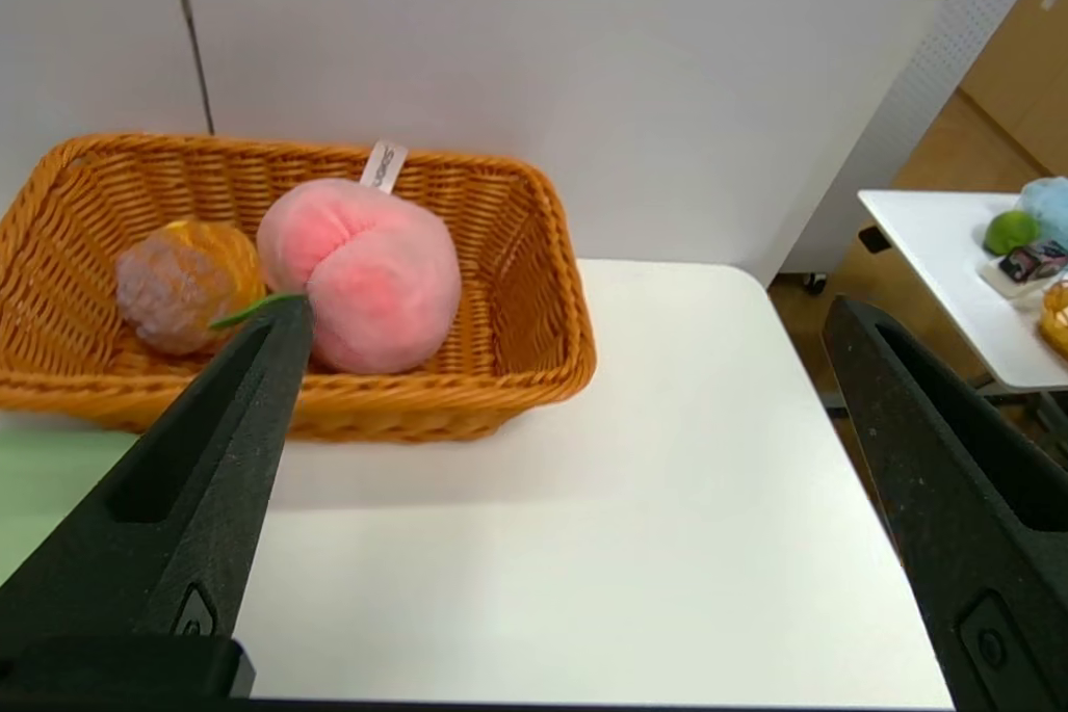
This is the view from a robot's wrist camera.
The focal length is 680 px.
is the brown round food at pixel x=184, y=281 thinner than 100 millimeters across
yep
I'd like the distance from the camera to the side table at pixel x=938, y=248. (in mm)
1087 millimeters
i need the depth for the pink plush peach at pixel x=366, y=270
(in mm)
344 millimeters
